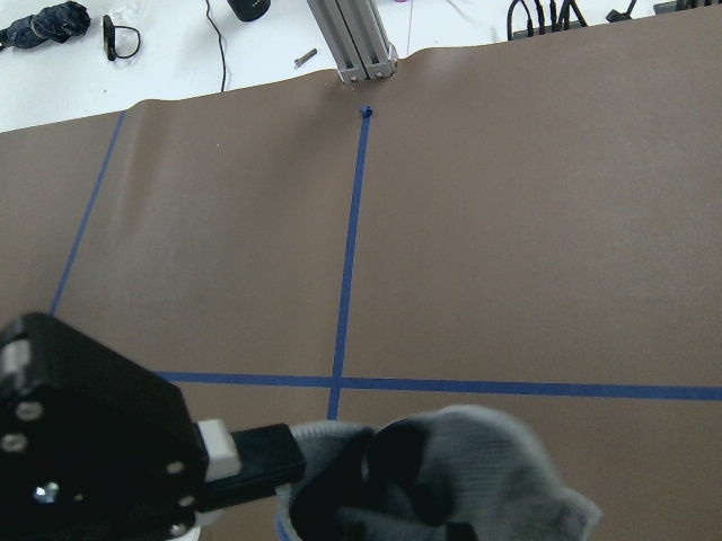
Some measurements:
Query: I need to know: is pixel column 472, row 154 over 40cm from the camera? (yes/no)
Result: Yes
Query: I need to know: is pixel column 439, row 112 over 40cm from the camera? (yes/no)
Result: Yes
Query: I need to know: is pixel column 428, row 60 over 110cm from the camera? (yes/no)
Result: No
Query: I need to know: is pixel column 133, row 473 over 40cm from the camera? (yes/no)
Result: No
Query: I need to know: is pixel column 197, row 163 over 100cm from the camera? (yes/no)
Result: No
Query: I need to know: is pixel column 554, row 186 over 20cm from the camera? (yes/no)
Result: Yes
